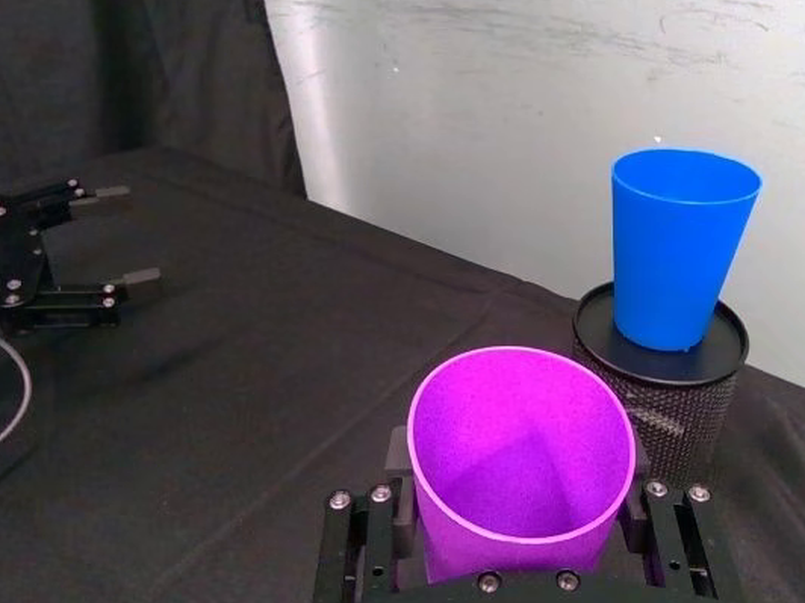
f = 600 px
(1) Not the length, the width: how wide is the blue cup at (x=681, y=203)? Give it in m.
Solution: About 0.052 m
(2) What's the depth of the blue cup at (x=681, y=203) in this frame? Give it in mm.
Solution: About 237 mm
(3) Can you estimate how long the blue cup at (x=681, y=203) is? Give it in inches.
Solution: About 3.8 in
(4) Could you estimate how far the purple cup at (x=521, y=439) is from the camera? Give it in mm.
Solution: About 165 mm
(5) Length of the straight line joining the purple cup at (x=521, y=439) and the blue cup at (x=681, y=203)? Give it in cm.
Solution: About 12.3 cm
